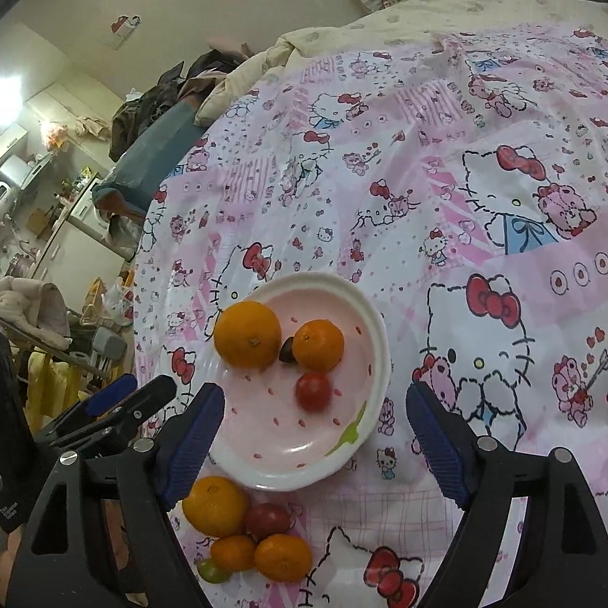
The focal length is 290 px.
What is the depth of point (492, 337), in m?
0.168
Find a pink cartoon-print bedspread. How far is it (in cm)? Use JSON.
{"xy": [514, 187], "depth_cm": 19.7}
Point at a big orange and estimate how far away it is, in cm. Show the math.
Position in the image: (247, 334)
Edge pixels: (244, 369), (249, 300)
Apparent span = √((249 − 244)² + (369 − 300)²) = 69 px
True span ≈ 6.3 cm
Depth = focal length × true span / apparent span = 290 × 6.3 / 69 = 26.5 cm
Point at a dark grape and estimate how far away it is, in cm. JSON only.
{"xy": [285, 352], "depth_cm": 25.5}
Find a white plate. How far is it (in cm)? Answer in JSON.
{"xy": [374, 327], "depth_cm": 21.6}
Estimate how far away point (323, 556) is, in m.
0.164
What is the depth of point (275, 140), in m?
0.439
